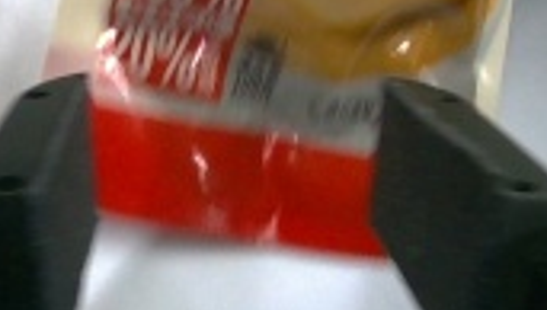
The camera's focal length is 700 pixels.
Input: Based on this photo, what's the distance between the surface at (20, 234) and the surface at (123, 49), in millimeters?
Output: roughly 67 millimeters
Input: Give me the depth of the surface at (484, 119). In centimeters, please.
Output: The surface at (484, 119) sits about 10 centimeters away.
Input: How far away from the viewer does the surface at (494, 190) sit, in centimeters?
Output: 8 centimeters, roughly.
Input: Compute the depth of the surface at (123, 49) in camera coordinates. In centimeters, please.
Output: Roughly 14 centimeters.
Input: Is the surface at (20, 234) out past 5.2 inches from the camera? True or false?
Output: False
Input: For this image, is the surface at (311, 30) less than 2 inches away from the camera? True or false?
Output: False
